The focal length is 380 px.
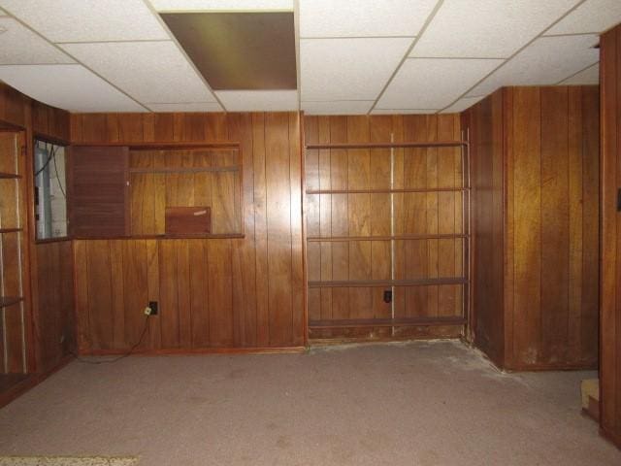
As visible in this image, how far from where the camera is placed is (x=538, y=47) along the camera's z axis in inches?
84.0

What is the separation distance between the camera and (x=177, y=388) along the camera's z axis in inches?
107

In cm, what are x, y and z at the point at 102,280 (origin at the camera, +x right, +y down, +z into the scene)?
(-184, 42, 340)

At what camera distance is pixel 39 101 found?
9.60 feet

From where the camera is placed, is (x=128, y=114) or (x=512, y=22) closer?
(x=512, y=22)

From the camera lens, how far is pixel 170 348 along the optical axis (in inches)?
134

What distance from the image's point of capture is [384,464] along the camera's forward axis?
1871 mm

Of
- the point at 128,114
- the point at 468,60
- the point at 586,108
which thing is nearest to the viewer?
the point at 468,60

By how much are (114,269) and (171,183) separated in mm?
911

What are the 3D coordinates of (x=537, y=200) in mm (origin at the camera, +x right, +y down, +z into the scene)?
(1660, -238, 2814)

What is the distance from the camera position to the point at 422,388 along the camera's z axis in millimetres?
2670

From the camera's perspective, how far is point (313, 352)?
3.39m

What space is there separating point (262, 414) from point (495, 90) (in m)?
2.82

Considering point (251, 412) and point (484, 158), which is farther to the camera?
point (484, 158)

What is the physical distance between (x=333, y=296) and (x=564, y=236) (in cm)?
195

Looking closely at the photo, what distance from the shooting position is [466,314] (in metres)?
3.56

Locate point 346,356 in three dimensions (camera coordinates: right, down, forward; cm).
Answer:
(31, 106, 329)

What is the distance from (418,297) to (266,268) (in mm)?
1492

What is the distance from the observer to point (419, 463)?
6.15 feet

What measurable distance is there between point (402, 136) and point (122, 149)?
2.52 meters

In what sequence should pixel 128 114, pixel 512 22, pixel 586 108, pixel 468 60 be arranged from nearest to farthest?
pixel 512 22, pixel 468 60, pixel 586 108, pixel 128 114

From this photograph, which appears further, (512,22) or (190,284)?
(190,284)

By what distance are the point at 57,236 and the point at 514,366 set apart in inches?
150
